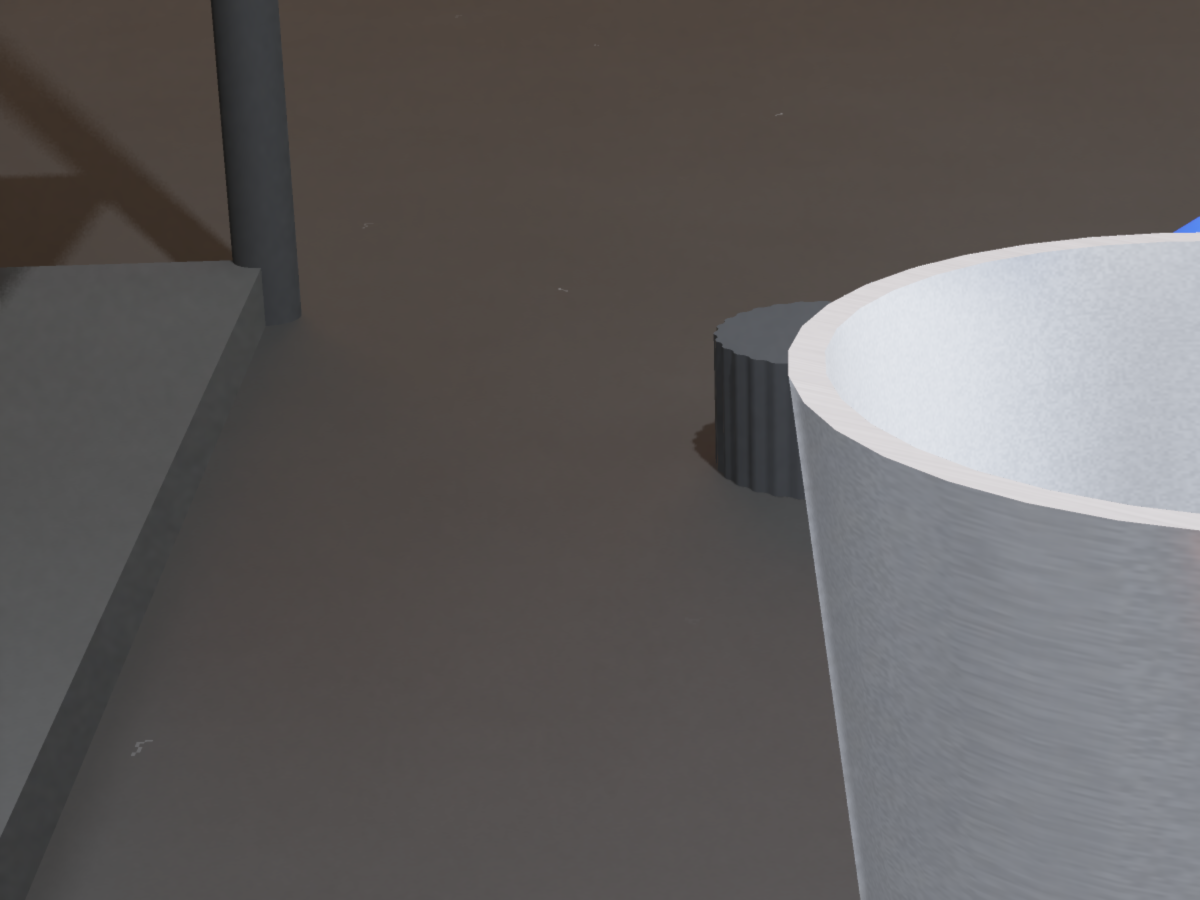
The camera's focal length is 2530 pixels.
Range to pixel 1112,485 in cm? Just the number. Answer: 24.0
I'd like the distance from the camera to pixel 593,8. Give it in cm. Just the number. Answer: 88.7
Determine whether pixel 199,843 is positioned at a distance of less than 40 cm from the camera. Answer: yes
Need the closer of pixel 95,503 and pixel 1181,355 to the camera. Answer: pixel 1181,355
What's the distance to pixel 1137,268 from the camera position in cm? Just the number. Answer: 23.6
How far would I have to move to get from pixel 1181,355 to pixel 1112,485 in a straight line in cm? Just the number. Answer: 1.4
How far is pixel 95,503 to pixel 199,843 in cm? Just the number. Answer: 9.6
